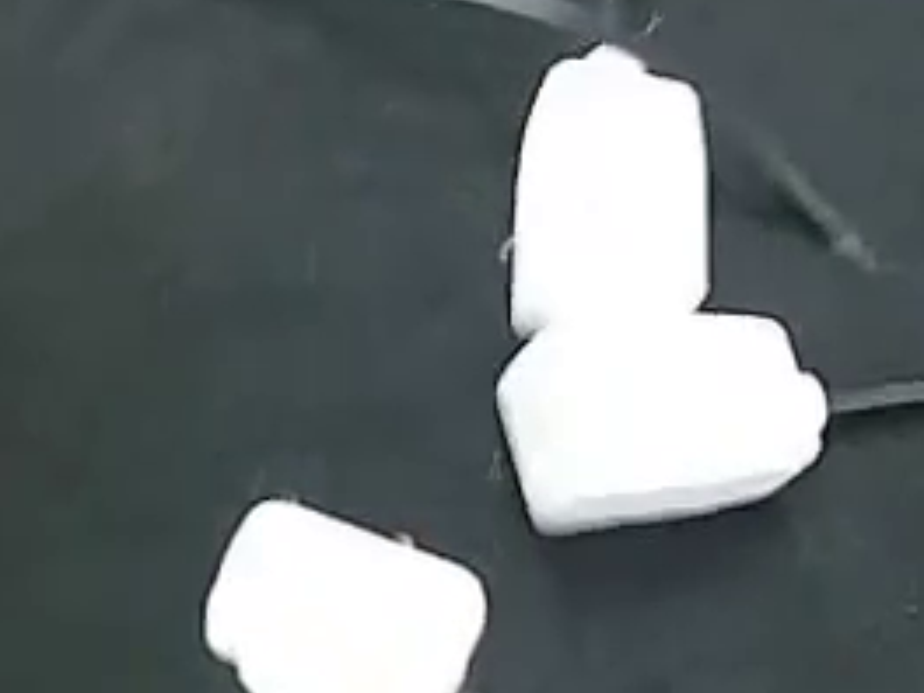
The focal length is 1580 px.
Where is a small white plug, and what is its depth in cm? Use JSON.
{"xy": [614, 173], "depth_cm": 26.8}
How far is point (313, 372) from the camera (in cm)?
26.5
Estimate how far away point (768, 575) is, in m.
0.272
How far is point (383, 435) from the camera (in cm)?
26.4
